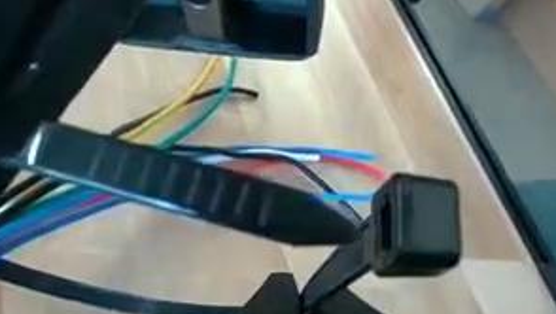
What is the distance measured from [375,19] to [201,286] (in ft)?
0.72

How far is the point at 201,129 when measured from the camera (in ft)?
0.73

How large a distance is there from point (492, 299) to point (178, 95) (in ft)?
0.50

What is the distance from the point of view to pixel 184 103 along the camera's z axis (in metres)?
0.23

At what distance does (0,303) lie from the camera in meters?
0.15

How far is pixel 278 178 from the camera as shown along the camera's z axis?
230 mm

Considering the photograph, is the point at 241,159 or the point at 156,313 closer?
the point at 156,313

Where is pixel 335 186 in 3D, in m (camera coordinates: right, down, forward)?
(0.022, 0.012, 0.245)

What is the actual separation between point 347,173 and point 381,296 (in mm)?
53

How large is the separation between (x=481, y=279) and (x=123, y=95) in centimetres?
16.5

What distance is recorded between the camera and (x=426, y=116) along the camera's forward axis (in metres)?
0.32

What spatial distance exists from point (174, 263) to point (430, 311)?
107 mm

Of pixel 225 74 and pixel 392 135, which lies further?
pixel 392 135

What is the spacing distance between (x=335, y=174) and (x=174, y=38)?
0.11 m

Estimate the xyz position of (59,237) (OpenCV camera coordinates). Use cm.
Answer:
(-6.1, 2.2, 16.7)

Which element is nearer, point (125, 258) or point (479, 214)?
point (125, 258)

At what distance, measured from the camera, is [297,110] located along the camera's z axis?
10.30 inches

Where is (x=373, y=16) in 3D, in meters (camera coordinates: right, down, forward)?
(0.054, -0.080, 0.359)

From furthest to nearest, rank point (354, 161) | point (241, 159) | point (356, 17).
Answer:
point (356, 17), point (354, 161), point (241, 159)

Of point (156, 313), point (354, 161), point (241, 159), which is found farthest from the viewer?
point (354, 161)

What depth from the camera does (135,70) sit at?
221 millimetres

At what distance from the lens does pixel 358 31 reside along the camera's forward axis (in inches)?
13.25

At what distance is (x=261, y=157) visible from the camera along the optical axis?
0.23 meters
